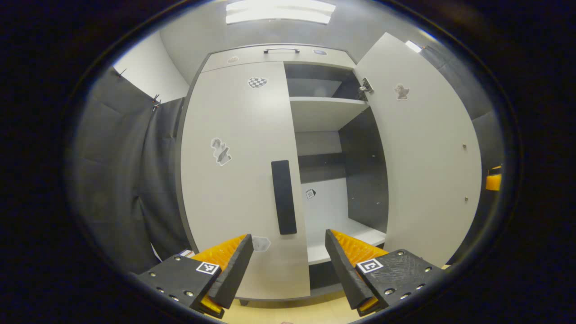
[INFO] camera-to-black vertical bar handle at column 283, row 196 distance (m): 0.254
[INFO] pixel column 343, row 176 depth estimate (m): 0.658
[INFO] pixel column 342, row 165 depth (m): 0.663
